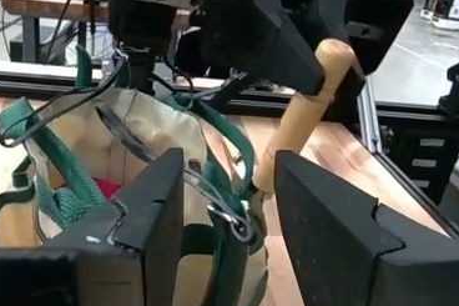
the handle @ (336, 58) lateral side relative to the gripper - Right
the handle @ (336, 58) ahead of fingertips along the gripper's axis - 8.0 centimeters
